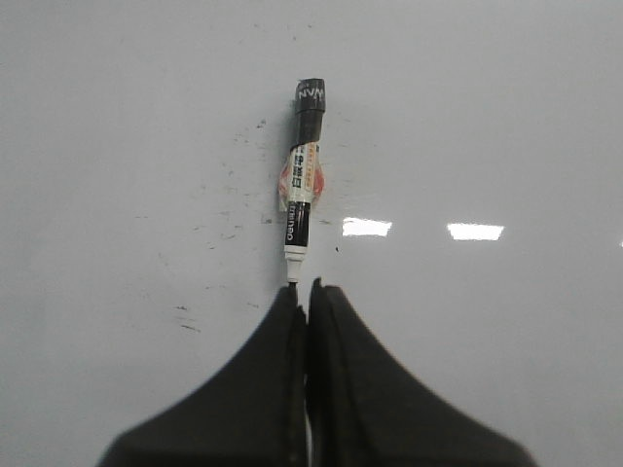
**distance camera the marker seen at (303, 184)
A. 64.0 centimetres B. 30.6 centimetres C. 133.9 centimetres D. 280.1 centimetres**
B.

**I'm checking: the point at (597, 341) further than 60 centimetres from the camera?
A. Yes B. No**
B.

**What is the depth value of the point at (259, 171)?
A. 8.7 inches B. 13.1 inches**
B.

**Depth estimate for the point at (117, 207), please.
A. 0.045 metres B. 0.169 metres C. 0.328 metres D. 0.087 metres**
C.

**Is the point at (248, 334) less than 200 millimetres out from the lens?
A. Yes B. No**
B.

